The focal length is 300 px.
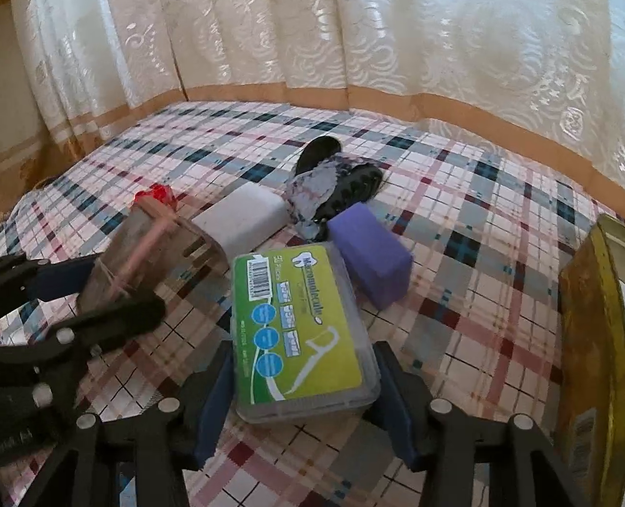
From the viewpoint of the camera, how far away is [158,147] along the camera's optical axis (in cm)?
30.9

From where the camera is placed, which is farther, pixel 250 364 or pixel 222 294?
pixel 222 294

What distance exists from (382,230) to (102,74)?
69.7 cm

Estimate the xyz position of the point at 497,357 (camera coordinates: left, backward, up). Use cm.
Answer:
(-9.1, -11.7, -4.9)

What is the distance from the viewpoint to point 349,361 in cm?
9.8

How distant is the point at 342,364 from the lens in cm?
9.7

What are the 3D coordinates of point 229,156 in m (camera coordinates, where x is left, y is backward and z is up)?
(0.078, -0.264, 0.093)

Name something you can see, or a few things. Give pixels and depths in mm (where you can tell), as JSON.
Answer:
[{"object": "green-labelled plastic case", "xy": [299, 330], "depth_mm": 107}, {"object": "lace curtain", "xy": [348, 13]}, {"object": "plaid-covered tabletop", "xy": [468, 239], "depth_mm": 172}, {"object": "purple block", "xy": [369, 255], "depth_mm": 121}, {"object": "gold tin", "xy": [591, 373]}]

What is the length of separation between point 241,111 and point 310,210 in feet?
0.916

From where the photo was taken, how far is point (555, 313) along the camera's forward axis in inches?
5.04

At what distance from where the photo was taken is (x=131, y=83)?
424mm

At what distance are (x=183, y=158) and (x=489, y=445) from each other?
1.052ft

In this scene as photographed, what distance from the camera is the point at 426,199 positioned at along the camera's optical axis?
19.9cm

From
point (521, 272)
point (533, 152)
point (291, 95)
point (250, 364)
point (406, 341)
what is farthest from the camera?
point (291, 95)

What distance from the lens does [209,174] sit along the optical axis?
24.5 centimetres

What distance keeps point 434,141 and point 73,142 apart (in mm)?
1096

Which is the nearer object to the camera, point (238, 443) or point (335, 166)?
point (238, 443)

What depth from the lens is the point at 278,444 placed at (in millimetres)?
100
